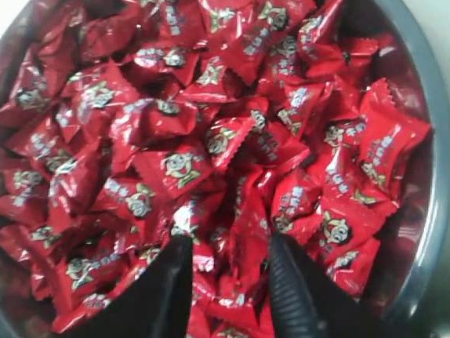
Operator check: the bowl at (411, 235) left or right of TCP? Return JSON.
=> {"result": "right"}
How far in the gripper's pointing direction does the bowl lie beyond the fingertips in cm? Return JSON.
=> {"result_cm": 3.2}
